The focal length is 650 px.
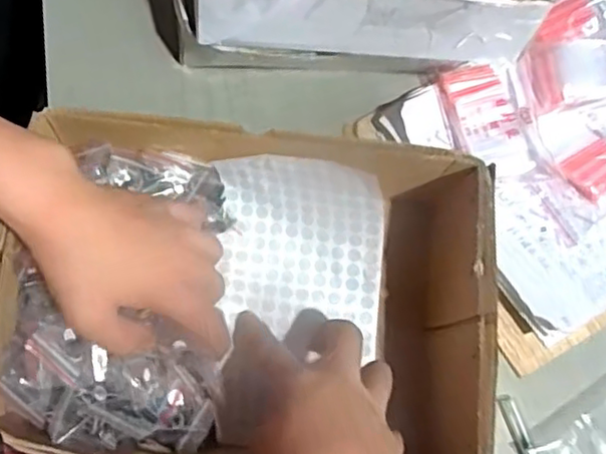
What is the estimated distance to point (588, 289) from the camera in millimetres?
513

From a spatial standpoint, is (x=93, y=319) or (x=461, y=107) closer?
(x=93, y=319)

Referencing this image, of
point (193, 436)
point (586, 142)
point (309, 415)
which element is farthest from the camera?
point (586, 142)

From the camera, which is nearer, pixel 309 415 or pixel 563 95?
pixel 309 415

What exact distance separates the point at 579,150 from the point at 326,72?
0.657 feet

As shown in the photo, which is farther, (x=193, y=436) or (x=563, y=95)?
(x=563, y=95)

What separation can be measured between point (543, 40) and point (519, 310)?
220 mm

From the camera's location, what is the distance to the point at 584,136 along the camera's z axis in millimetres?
531

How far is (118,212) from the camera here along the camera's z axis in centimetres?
37.1

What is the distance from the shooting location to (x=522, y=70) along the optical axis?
541mm

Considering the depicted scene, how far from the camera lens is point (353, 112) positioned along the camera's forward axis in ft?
1.752

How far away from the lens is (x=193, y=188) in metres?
0.467

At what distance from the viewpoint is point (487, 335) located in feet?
1.345

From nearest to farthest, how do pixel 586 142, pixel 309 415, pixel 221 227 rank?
pixel 309 415 < pixel 221 227 < pixel 586 142

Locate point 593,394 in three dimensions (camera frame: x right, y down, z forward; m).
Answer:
(0.199, 0.116, 0.503)

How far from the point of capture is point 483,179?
426mm

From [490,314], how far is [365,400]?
0.090 metres

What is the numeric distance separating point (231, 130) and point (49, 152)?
4.73 inches

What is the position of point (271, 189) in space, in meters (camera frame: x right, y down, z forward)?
(-0.024, -0.027, 0.473)

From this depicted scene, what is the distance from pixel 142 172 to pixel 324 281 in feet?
0.512

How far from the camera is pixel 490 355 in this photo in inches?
15.96

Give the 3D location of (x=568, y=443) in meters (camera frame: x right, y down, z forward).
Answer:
(0.176, 0.146, 0.485)

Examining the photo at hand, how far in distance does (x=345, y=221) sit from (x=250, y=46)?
14.5cm
